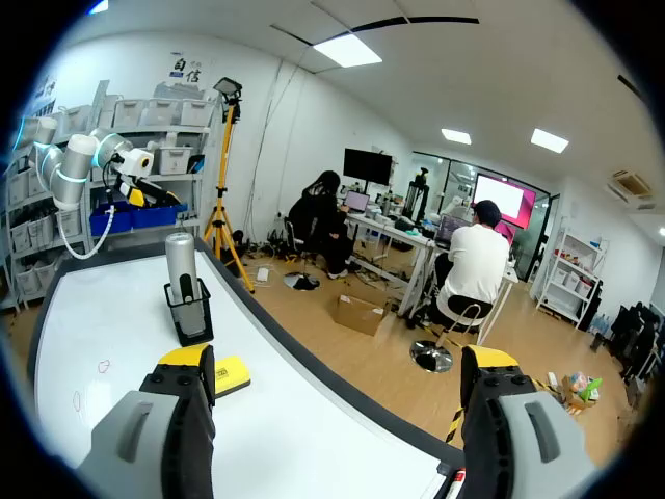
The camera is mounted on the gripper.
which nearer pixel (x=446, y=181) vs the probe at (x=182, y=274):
probe at (x=182, y=274)
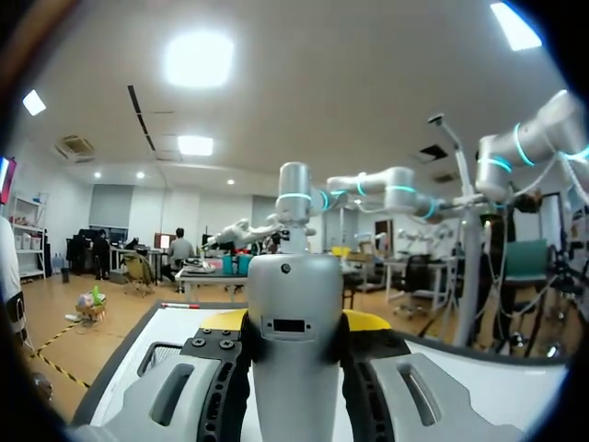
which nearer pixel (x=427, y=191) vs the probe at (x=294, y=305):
probe at (x=294, y=305)
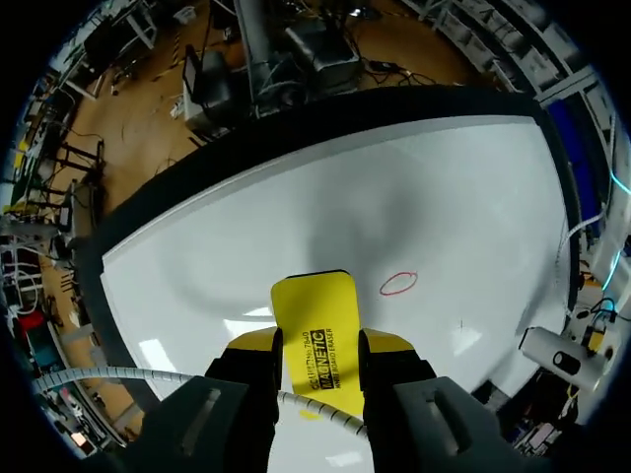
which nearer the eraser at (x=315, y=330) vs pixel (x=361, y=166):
eraser at (x=315, y=330)
